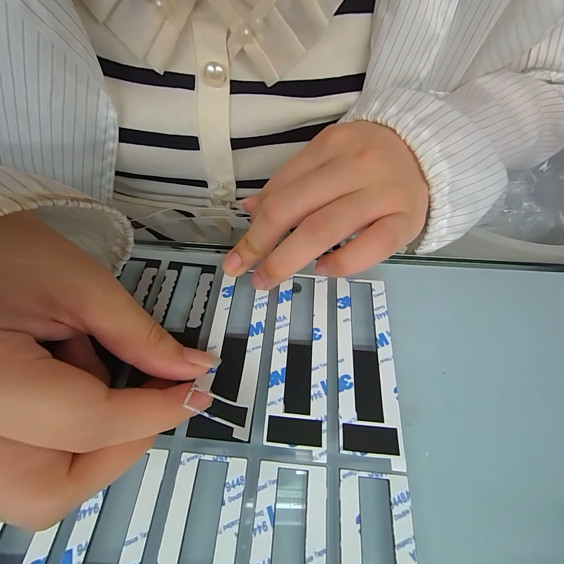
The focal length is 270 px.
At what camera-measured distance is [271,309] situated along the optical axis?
0.146 metres

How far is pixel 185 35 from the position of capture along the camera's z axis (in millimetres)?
160

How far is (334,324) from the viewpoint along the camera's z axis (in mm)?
144

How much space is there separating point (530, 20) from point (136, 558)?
1.130ft

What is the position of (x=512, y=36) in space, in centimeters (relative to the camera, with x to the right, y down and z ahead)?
(15.3, -16.3, 17.9)

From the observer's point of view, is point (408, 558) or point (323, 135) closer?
point (408, 558)

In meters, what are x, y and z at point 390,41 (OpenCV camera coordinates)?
(0.062, -0.137, 0.153)

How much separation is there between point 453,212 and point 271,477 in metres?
0.165

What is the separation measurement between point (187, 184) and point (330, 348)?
0.172 meters

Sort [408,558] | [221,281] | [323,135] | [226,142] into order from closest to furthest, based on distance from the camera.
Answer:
[408,558]
[323,135]
[221,281]
[226,142]

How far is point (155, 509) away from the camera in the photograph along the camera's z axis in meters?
0.103

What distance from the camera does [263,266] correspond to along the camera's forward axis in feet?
0.432

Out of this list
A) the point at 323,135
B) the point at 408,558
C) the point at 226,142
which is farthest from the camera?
the point at 226,142

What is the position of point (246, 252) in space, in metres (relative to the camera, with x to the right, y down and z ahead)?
(-0.019, -0.016, 0.148)

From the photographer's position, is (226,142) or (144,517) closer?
(144,517)

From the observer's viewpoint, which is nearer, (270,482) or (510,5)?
(270,482)

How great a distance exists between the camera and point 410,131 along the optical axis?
144mm

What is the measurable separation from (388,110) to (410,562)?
0.203 meters

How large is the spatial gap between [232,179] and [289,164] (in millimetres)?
78

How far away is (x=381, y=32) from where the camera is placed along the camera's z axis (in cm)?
15.2

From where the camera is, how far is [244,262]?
0.494ft

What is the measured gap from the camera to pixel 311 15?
145mm

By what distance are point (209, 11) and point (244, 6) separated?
0.022 meters
